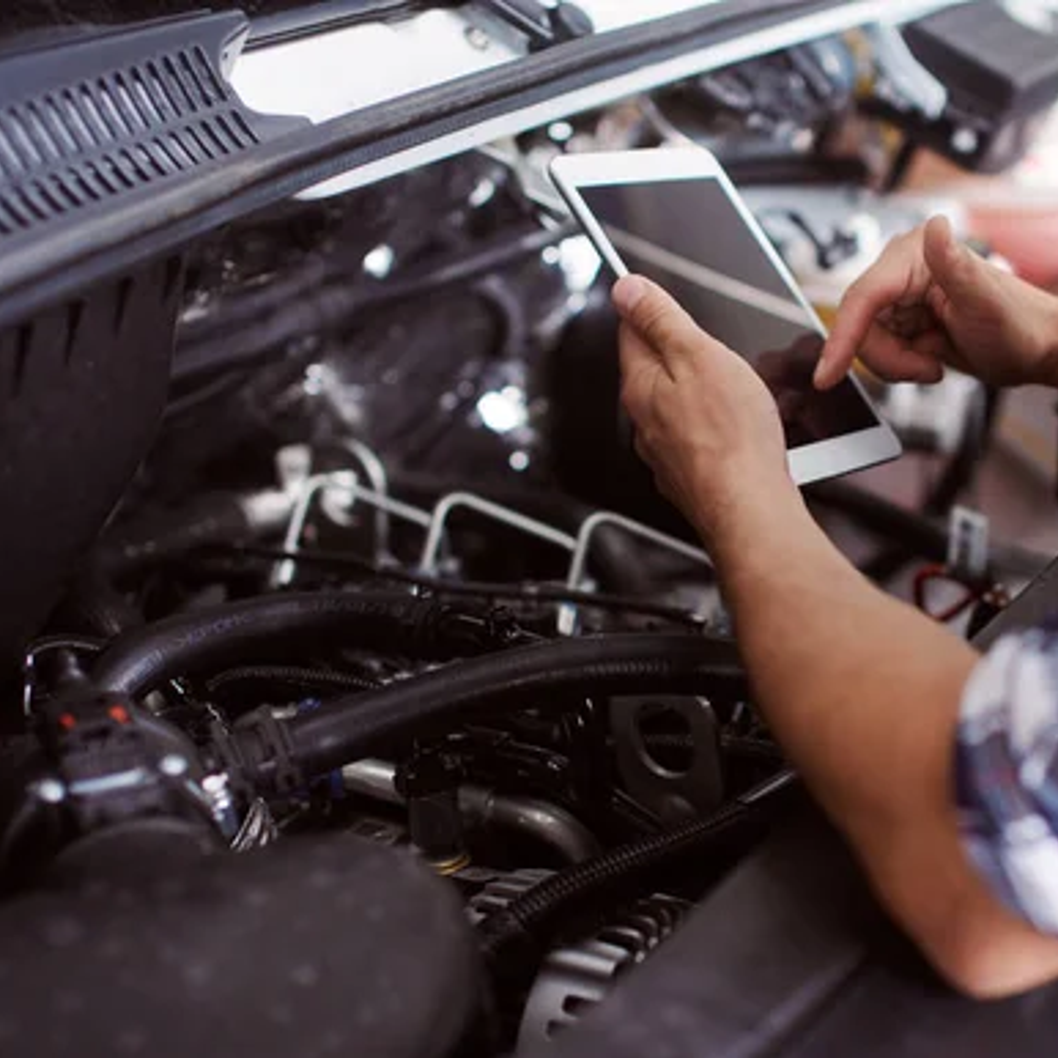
Operator: Please estimate the real-world length of the white tablet, taking its longest visible dimension. Report lengths in cm. A rough figure will do.
Robot: Approx. 22 centimetres
Operator: Tell me: the white tablet or the metal rod located at (489, 513), which is nearer the camera?
Robot: The white tablet
Operator: What's the distance to the ribbed rubber tube located at (511, 686) from the camera position? Report lengths in cm. A rough figure will do.
Robot: Approx. 102 centimetres
Operator: Using depth, how far is the white tablet located at (724, 289) from the black cable located at (470, 585)? Report lengths in cm. A rough figure will do.
Robot: Approx. 23 centimetres
